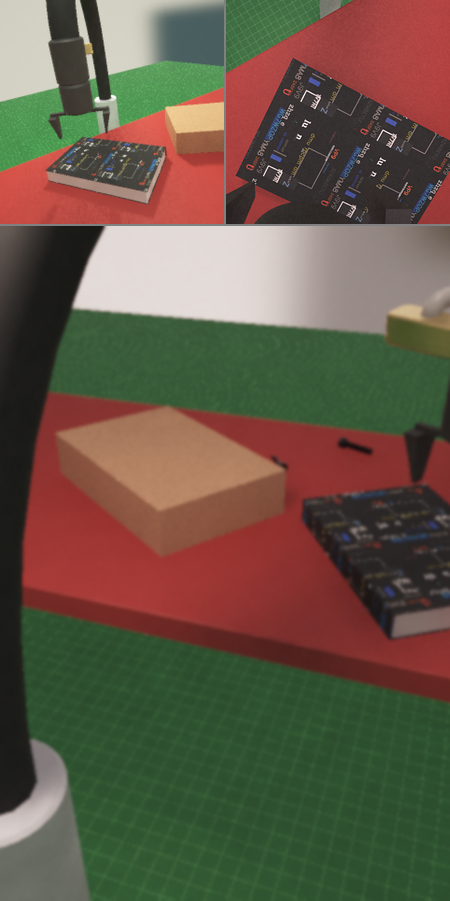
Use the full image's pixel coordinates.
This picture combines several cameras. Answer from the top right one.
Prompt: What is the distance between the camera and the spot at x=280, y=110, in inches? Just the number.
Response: 8.3

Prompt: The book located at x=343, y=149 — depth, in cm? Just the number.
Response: 22.2

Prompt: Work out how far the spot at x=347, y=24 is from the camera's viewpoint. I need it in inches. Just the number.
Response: 9.2

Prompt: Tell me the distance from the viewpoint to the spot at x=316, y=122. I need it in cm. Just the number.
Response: 21.6

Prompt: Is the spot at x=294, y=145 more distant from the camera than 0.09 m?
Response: yes

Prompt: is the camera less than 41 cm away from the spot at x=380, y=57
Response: yes

